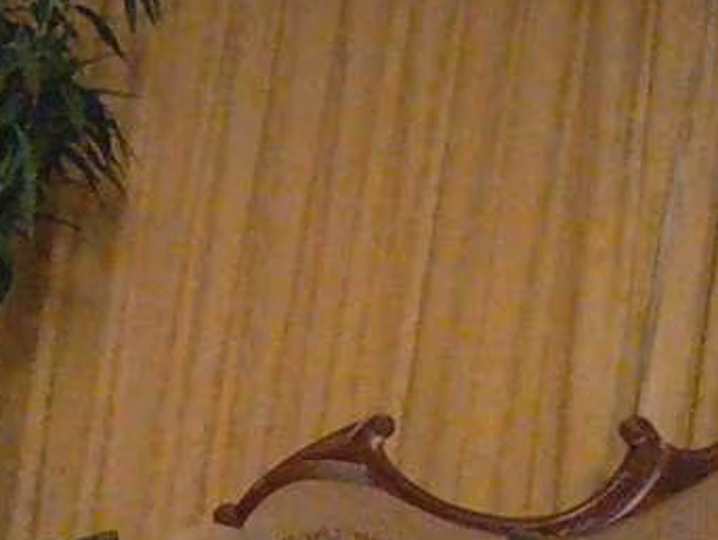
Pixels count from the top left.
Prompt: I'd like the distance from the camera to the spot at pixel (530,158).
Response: around 2440 mm

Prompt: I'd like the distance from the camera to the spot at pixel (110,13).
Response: around 2511 mm

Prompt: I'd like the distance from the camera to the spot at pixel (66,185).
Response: around 2437 mm

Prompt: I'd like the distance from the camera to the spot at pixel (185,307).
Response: around 2423 mm

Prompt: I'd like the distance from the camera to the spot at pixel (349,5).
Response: around 2501 mm

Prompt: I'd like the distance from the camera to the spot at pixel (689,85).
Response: around 2454 mm

